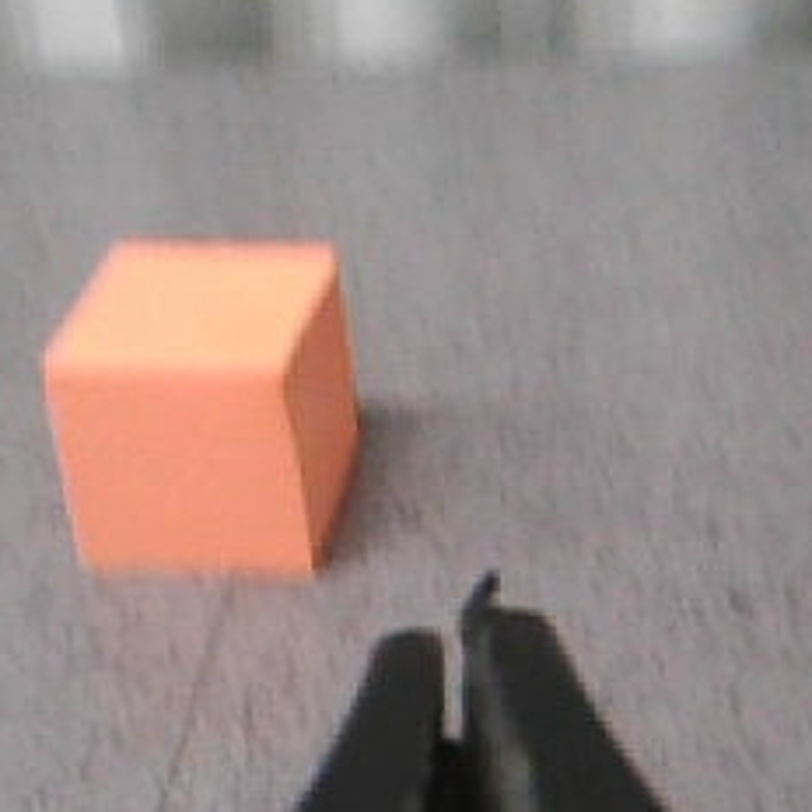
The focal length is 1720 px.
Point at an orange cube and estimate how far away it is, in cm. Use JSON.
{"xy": [197, 404], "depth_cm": 40.7}
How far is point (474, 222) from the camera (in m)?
0.588
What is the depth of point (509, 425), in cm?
48.2
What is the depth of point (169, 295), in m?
0.435
